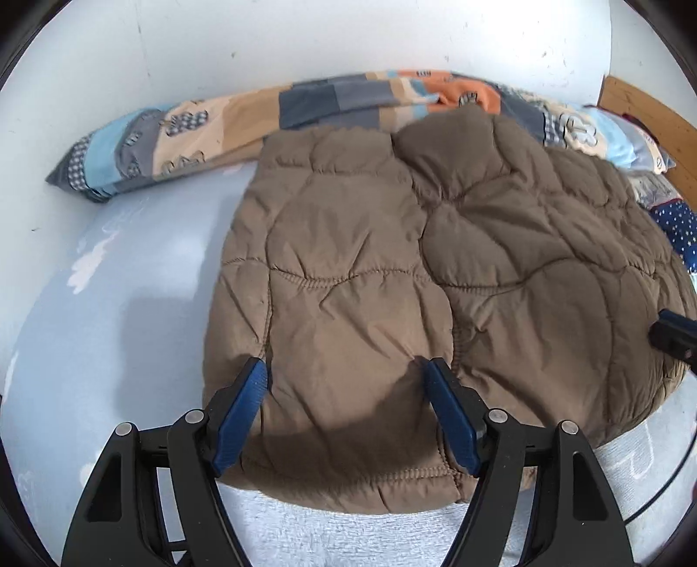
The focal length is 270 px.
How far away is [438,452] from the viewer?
0.310 feet

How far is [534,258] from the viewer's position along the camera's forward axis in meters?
0.121

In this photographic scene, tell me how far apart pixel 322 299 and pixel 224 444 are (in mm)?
82

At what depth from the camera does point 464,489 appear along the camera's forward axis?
0.090 metres

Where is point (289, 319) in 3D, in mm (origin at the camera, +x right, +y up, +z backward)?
(-27, -13, -127)

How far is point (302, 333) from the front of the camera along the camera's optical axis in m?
0.120

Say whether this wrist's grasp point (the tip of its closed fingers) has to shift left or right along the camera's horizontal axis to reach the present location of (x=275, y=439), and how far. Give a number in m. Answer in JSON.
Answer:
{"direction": "left", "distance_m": 0.030}

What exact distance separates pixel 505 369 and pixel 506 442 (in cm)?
5.4

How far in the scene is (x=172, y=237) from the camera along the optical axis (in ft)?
1.107

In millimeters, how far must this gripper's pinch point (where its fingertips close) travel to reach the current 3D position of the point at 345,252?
57

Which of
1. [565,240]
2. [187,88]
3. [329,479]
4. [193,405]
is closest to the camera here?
[329,479]

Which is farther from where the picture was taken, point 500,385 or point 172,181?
point 172,181

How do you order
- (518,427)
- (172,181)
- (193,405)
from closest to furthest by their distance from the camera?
1. (518,427)
2. (193,405)
3. (172,181)

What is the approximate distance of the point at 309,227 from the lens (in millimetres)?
156

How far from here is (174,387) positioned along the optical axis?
0.636 feet

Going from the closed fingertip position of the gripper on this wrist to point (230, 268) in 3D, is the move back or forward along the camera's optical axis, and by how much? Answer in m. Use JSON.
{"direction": "forward", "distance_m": 0.021}

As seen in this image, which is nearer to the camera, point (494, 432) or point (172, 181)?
point (494, 432)

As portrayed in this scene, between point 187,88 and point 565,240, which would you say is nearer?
point 565,240

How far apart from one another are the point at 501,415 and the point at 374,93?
547 millimetres

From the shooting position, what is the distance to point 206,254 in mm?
303

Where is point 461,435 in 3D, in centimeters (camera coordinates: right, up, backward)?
(3.5, -4.4, -6.8)

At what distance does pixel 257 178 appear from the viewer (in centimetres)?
20.0

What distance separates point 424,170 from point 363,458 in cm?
18.6

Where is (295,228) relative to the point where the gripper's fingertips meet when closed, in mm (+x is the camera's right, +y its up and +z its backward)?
(-30, 72, -26)

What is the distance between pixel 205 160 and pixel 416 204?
0.476m

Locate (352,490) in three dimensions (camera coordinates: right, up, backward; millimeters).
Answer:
(3, -84, -91)
